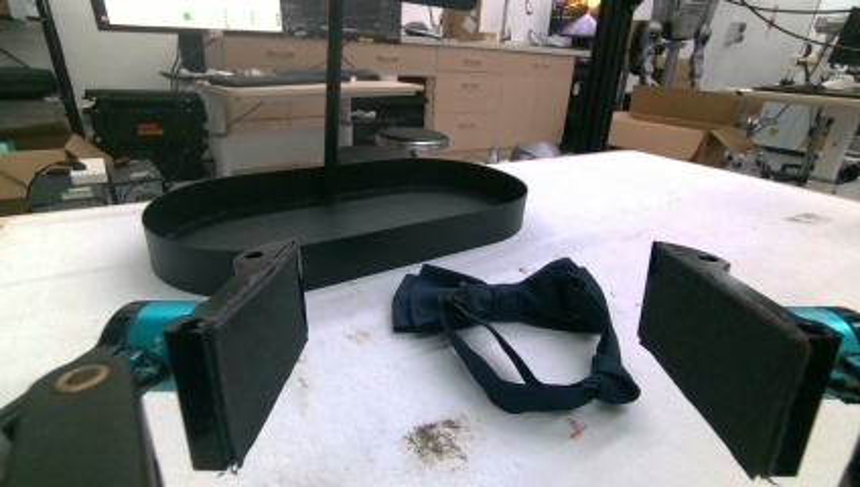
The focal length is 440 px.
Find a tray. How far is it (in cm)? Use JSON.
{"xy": [384, 216], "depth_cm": 38.3}
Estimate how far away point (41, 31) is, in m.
2.317
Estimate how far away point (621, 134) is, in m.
2.169
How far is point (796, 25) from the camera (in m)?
3.554
